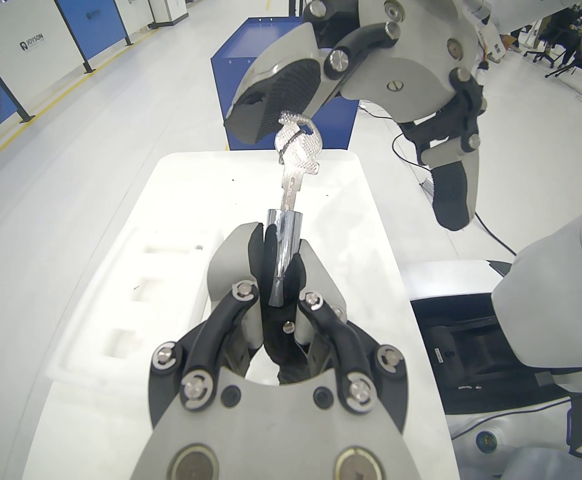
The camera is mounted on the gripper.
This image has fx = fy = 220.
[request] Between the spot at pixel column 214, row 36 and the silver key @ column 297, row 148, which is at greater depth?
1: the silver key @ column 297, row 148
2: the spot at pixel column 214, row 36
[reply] 2
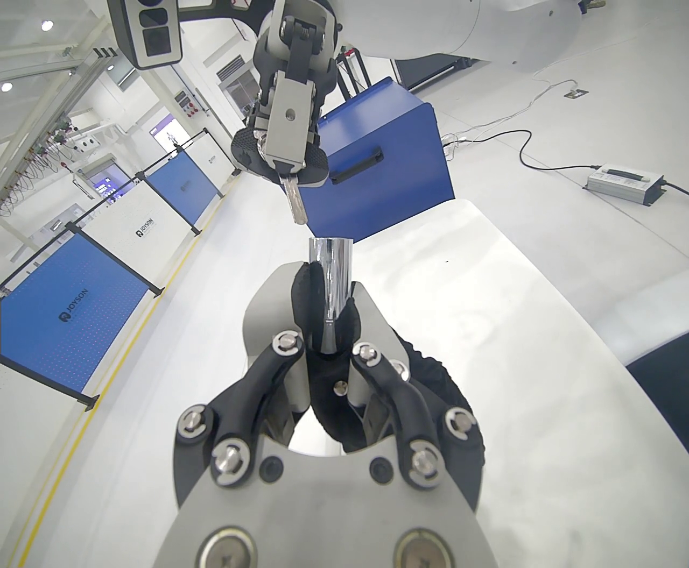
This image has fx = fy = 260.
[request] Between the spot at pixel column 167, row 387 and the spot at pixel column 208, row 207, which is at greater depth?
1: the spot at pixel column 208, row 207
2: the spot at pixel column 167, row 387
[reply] 1
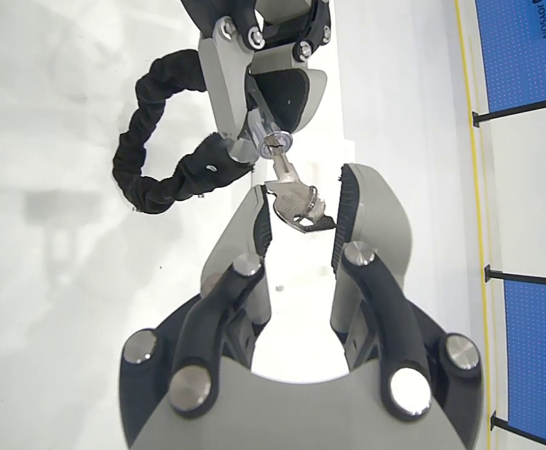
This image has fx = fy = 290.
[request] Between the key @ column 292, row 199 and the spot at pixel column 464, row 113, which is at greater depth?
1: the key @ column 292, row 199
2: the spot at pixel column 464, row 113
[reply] 2
